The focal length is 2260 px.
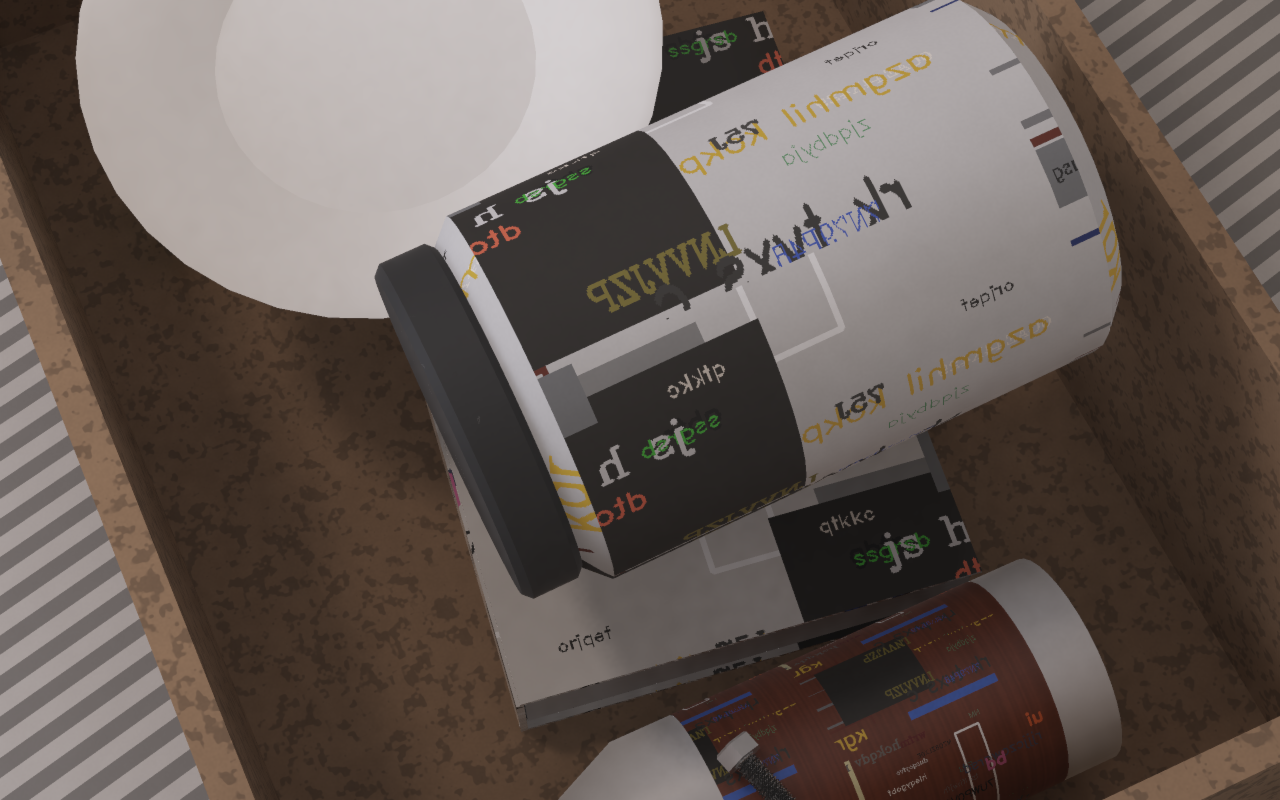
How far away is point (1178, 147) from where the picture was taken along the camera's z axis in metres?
0.67

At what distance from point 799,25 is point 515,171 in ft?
0.49

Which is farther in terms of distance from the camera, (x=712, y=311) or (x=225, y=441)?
(x=225, y=441)

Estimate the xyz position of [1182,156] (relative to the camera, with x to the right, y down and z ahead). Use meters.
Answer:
(0.161, -0.072, 0.670)

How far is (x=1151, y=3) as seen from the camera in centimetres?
69.4

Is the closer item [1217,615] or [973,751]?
[973,751]

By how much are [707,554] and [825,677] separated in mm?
58

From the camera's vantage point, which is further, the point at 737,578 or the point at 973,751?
the point at 737,578

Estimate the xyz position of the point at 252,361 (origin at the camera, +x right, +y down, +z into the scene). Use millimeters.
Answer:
(-110, -11, 640)

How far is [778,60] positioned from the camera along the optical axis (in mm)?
656

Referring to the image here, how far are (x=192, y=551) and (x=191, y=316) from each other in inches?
2.85

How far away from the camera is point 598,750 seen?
59.1 cm

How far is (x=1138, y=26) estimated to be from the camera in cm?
69.0

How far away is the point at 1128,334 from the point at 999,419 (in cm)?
6.3

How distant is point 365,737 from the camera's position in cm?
59.3

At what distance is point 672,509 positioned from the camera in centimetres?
48.2

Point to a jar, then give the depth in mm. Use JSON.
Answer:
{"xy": [758, 292], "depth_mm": 470}

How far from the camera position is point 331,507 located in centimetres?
62.1
